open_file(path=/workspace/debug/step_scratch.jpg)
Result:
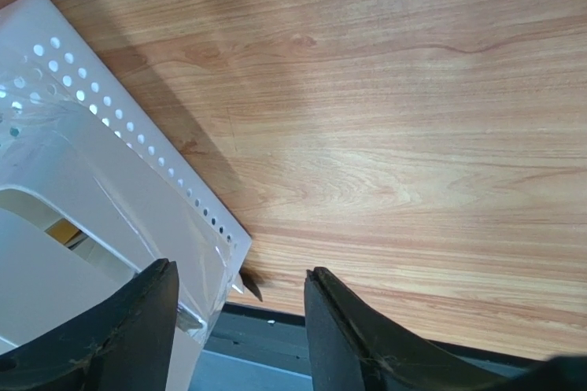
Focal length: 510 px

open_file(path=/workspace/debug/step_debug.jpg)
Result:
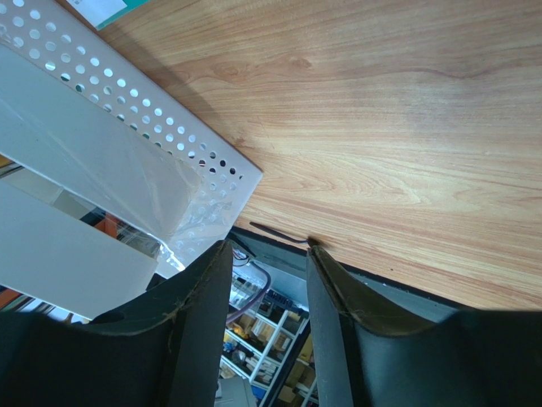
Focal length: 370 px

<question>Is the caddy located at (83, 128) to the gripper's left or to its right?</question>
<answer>To line up with the caddy located at (83, 128), the gripper must shift left.</answer>
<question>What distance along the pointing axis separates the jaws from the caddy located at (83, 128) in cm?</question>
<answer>Depth-wise, along the approach, the caddy located at (83, 128) lies in front of the fingers by 6.9 cm.</answer>
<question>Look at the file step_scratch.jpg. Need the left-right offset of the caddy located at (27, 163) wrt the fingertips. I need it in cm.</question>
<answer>The off-center distance of the caddy located at (27, 163) from the gripper centerline is 8.4 cm left.</answer>
